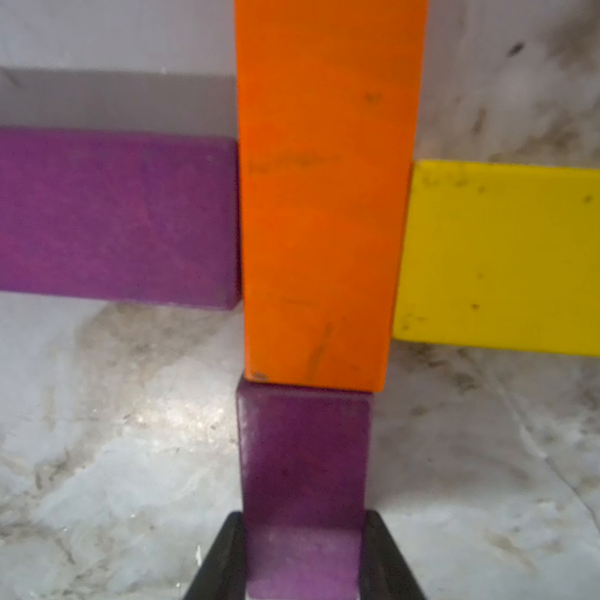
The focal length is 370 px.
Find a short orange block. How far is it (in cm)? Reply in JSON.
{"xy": [328, 57], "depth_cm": 5.5}
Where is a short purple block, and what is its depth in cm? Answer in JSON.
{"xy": [103, 215], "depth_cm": 6.6}
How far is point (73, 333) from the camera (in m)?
0.091
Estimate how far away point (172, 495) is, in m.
0.106
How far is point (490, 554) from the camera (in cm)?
10.2
